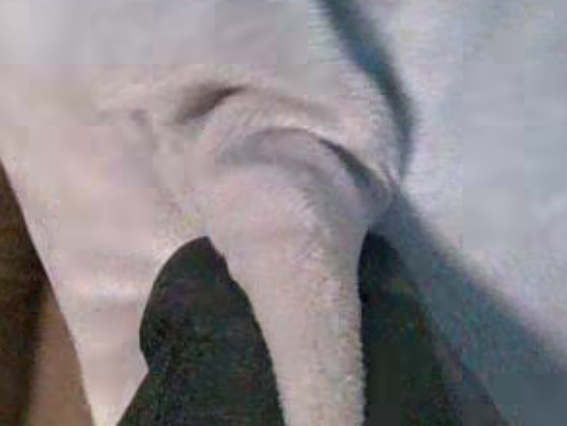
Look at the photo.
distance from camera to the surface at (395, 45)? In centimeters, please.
Roughly 10.0 centimeters.

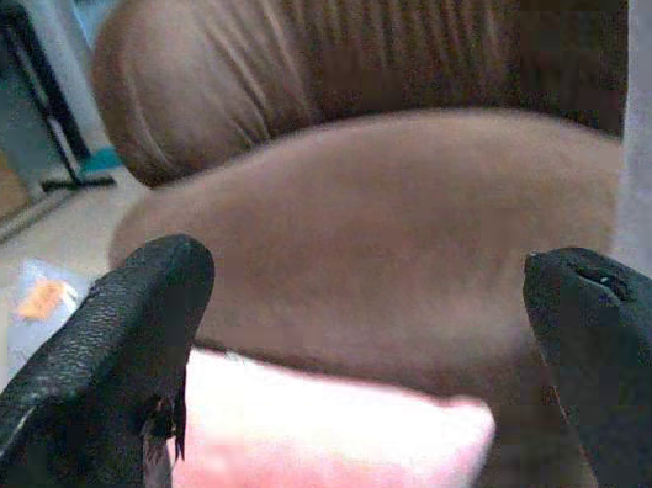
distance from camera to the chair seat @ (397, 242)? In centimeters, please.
Roughly 45.3 centimeters.

